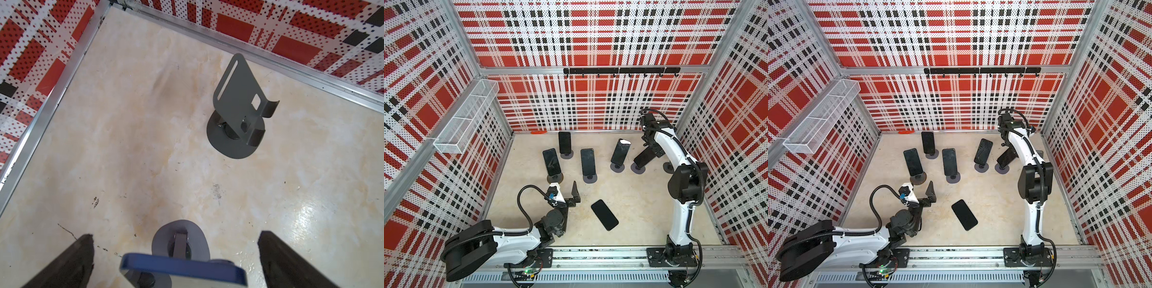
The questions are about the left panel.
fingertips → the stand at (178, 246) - 0.146m
